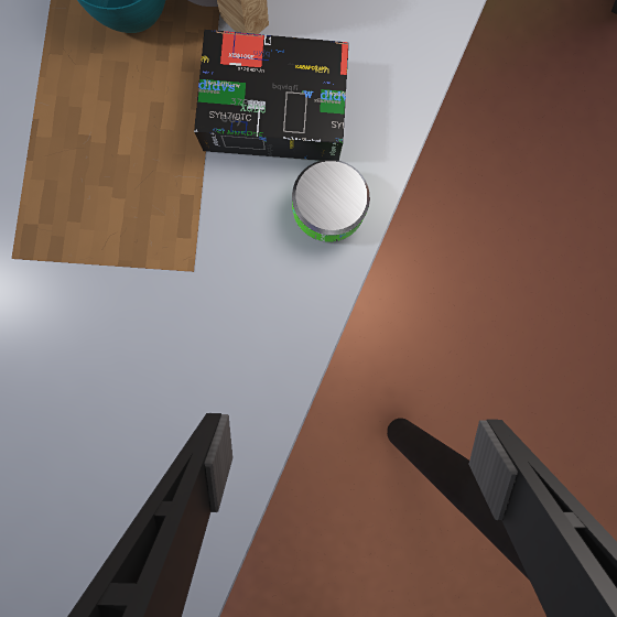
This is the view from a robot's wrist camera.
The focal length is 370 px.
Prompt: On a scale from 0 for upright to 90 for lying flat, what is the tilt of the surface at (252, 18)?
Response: 0°

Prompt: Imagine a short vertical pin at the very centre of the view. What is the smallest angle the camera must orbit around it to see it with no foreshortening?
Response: 84°

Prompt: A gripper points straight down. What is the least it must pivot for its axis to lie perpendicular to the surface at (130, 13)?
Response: 87°

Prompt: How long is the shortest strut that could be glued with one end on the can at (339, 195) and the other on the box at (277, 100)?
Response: 1.3 centimetres

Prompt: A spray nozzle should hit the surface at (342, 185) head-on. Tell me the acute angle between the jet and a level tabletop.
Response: 90°

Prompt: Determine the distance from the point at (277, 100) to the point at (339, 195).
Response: 12.2 centimetres

